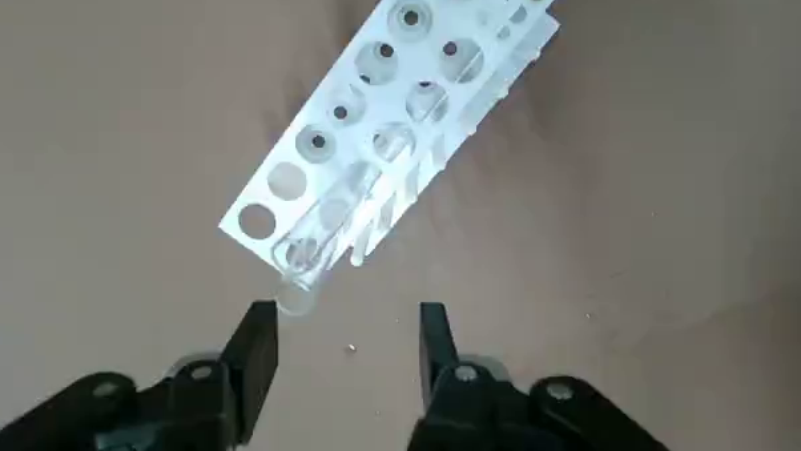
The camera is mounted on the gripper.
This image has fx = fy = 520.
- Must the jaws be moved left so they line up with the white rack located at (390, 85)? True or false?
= false
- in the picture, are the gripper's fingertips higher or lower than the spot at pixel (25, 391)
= higher
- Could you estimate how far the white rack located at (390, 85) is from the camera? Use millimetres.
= 275
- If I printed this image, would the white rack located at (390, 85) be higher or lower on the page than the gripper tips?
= higher
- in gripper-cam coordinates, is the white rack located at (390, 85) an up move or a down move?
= up
